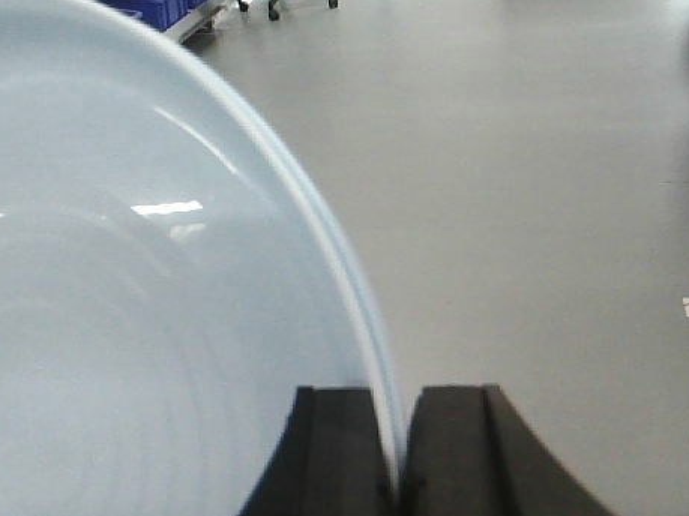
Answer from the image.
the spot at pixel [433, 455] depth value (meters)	0.096
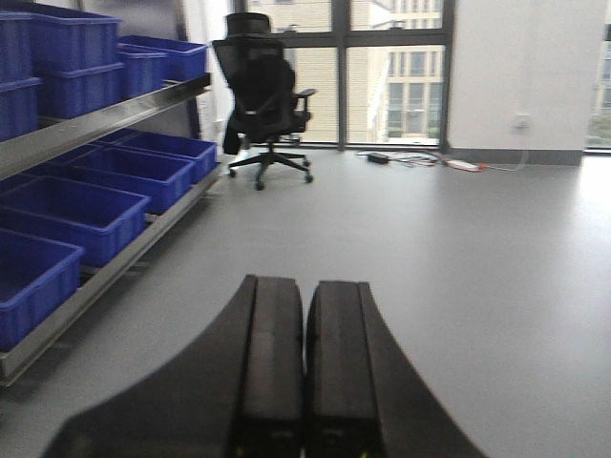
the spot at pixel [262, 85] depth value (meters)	3.043
